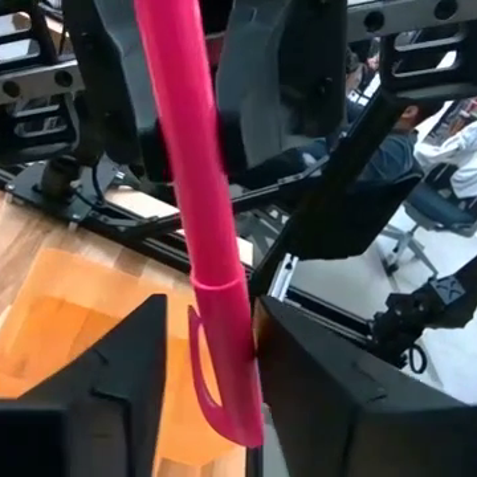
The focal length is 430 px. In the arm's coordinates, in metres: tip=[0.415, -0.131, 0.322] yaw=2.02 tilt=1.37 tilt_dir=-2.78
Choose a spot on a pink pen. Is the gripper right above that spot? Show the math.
Pink pen: pixel (239, 382)
Going straight down, the gripper lands: below the image
Error right in the image ≈ 0.010 m
Error up in the image ≈ -0.010 m (as if seen from straight overhead; perspective puts the point's pixel above the landing spot)
Image right, in the arm's axes = (cos(yaw), sin(yaw)) = (cos(2.02), sin(2.02)) = (-0.434, 0.901)
Image up, in the arm's axes = (-sin(yaw), cos(yaw)) = (-0.901, -0.434)
Move = error right × image right + error up × image up = 0.010 × (-0.434, 0.901) + (-0.010) × (-0.901, -0.434) = (0.005, 0.013) m
Goal = tip + move = (0.415, -0.131) + (0.005, 0.013) = (0.420, -0.118) m
Length of the move = √(0.005² + 0.013²) = 0.014 m
Lined up (within 0.02 m)? 0.014 < 0.02, so yes
